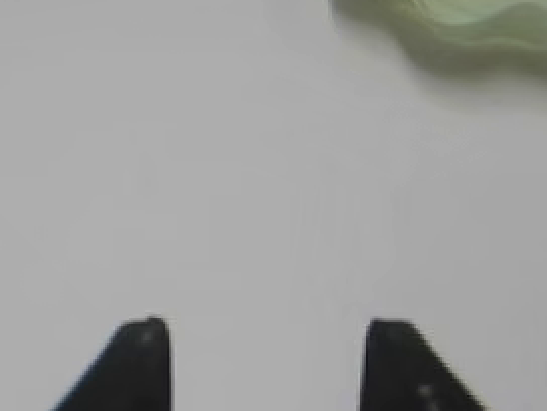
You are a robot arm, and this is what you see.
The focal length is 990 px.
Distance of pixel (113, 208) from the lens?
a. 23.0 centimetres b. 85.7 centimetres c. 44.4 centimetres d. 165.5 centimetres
c
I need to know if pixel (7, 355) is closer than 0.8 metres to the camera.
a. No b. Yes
b
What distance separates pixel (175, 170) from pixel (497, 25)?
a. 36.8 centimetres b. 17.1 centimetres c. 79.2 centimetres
b
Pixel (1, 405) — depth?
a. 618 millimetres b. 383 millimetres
b
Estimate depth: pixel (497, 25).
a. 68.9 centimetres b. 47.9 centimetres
b
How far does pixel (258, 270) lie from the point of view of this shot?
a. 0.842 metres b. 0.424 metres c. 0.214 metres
b
